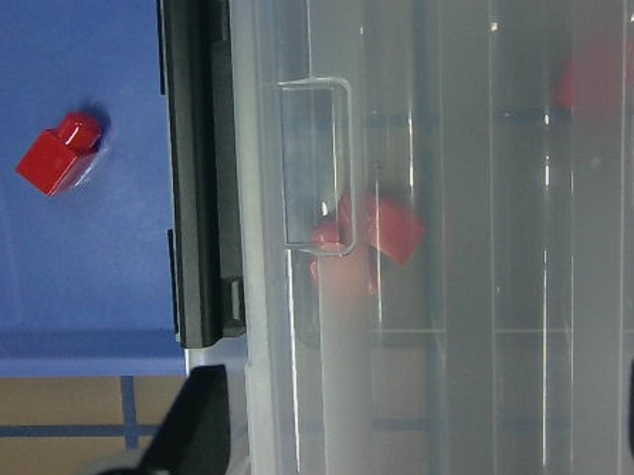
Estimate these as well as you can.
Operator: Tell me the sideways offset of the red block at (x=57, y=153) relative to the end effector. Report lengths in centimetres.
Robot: The sideways correction needed to align the end effector with the red block at (x=57, y=153) is 23.5cm to the left.
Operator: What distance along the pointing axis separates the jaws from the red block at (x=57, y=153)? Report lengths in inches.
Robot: The gripper's remaining advance to be level with the red block at (x=57, y=153) is 11.8in.
